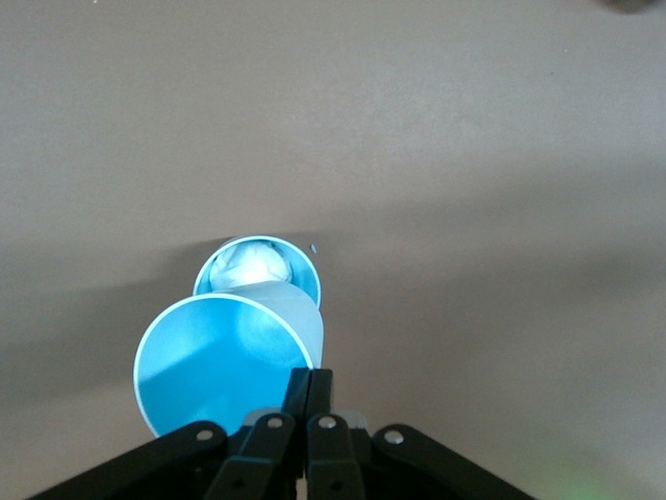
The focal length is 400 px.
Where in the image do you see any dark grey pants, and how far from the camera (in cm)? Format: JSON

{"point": null, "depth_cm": null}

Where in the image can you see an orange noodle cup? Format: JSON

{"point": null}

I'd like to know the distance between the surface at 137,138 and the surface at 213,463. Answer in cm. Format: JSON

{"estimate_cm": 24.5}

